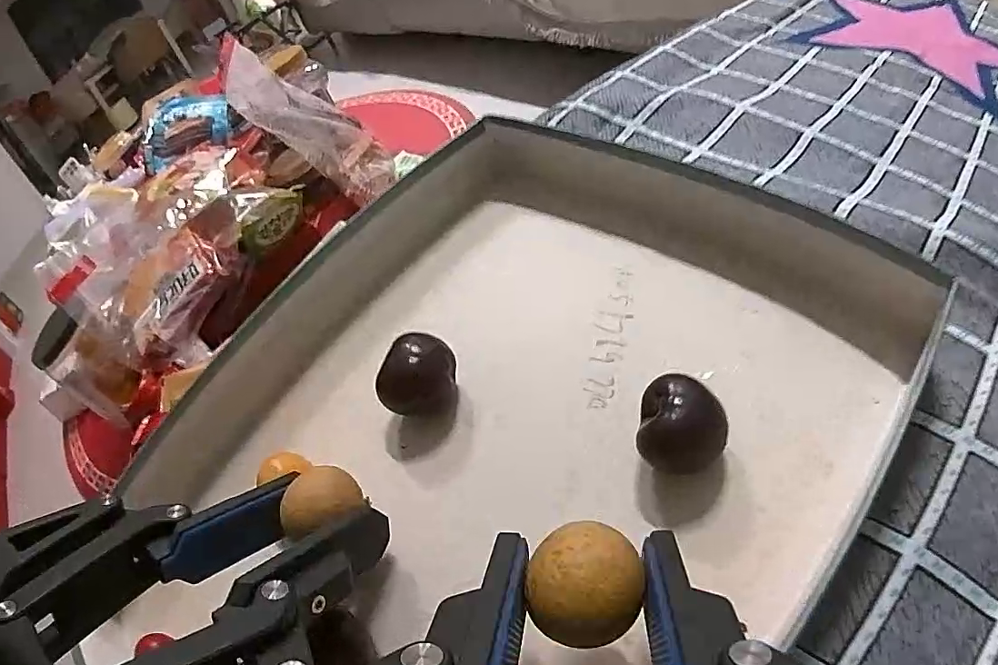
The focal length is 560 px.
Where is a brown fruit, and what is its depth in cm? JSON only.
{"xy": [583, 579], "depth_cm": 10.4}
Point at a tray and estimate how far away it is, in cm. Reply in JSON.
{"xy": [577, 272], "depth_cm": 20.8}
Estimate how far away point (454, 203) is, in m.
0.239
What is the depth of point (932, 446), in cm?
15.0
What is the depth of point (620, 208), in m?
0.213
